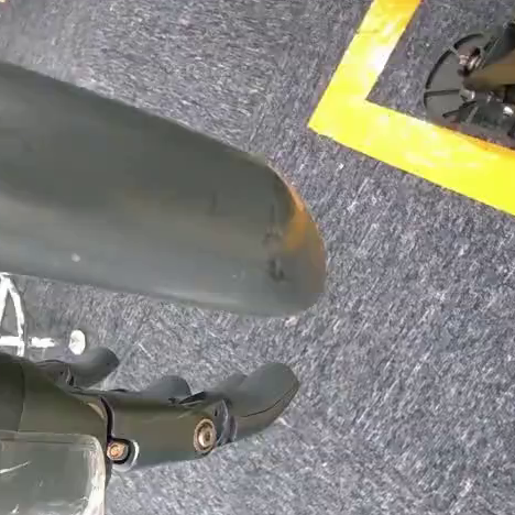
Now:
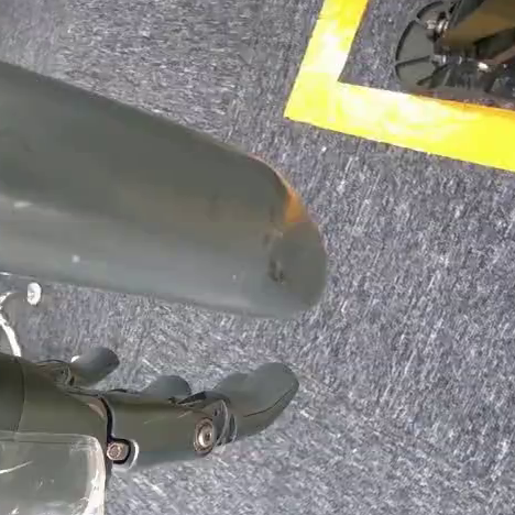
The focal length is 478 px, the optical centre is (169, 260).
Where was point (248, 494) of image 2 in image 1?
[218, 488]
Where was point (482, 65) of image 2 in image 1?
[508, 109]
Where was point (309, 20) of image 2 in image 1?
[347, 33]
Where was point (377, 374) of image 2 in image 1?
[358, 396]
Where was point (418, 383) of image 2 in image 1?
[395, 411]
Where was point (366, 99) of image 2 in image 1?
[391, 123]
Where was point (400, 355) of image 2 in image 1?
[382, 382]
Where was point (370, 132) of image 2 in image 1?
[389, 156]
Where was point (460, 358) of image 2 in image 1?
[440, 394]
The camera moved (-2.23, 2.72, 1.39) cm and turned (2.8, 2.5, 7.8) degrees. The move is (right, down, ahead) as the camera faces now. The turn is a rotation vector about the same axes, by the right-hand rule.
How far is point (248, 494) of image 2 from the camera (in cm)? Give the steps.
Same point in image 1: (218, 488)
Lens distortion: small
With the camera's turn undone = (218, 488) rotated by (-2.8, -2.5, -7.8) degrees = (231, 508)
Parallax in x = 231 - 248 = -17 px
Pixels from centre = 231 - 169 = 62 px
Depth = (focal length * move right - pixels from centre * move ahead) / parallax = (478 * (-2.23) - 62 * 1.39) / (-17) = (-1065.94 - 86.18) / (-17) = -1152.12 / (-17) = 67.8 cm
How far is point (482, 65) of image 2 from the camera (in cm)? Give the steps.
Same point in image 1: (508, 109)
Lens distortion: small
With the camera's turn undone = (508, 109) rotated by (-2.8, -2.5, -7.8) degrees = (452, 97)
Parallax in y = 97 - 65 = 32 px
Pixels from centre = 97 - 260 = -163 px
Depth = (focal length * move down - pixels from centre * move ahead) / parallax = (478 * 2.72 - (-163) * 1.39) / 32 = (1300.16 - (-226.57)) / 32 = 1526.73 / 32 = 47.7 cm
